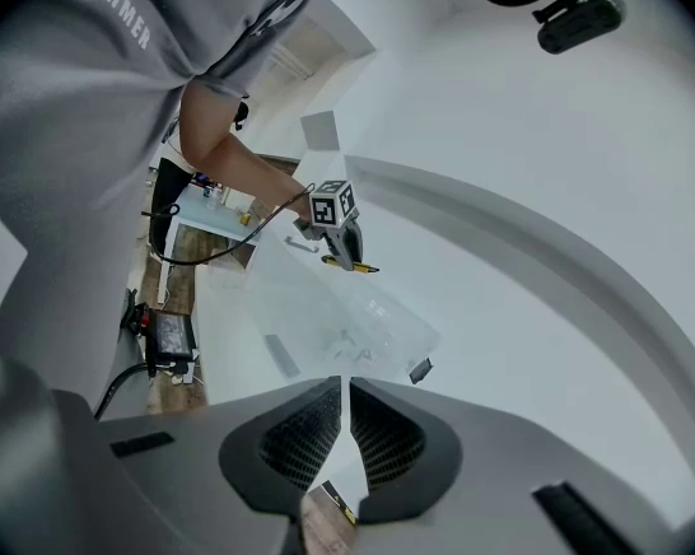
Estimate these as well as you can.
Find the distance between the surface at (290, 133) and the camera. 159.0 cm
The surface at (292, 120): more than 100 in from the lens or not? No
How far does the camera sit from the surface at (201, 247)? 216.0 cm
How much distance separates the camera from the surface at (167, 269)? 104.2 cm
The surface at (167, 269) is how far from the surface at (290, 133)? 159.5 cm
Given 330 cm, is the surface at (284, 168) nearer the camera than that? Yes
